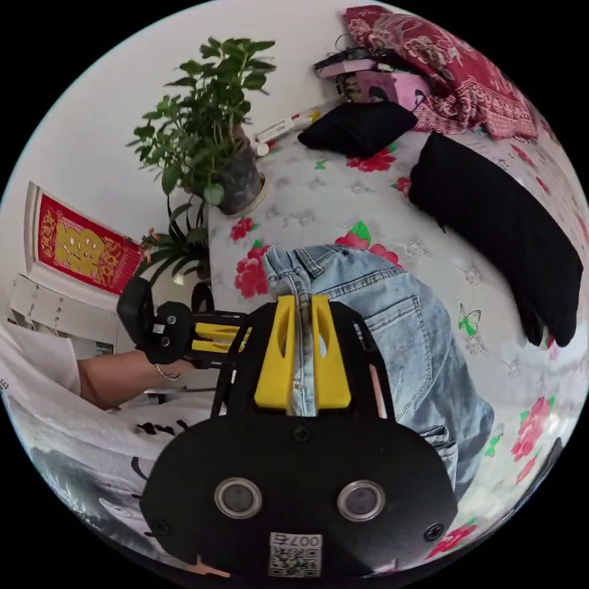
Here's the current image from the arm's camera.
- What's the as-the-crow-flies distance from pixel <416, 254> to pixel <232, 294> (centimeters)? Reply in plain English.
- The real-world distance between pixel <416, 254> and pixel <232, 294> is approximately 49.8 cm.
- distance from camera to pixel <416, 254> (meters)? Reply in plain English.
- From the viewpoint of this photo, pixel <416, 254> is 0.309 m away.
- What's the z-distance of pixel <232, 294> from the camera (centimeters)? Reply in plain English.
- The distance from the camera to pixel <232, 294> is 50.4 cm.
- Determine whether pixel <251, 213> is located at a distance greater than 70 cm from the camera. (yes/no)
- no
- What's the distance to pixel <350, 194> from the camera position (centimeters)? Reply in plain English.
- Pixel <350, 194> lies at roughly 41.4 cm from the camera.
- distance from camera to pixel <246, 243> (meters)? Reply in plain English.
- Pixel <246, 243> appears at a camera distance of 0.530 m.
